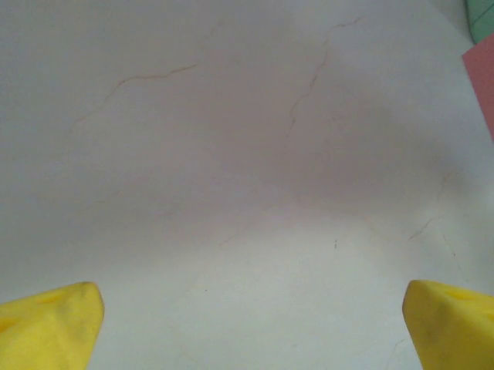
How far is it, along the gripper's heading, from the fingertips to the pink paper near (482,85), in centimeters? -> Around 16.2 cm
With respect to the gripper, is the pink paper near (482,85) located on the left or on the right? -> Right
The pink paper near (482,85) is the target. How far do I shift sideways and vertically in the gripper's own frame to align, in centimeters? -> Right by 17.0 cm and up by 4.2 cm
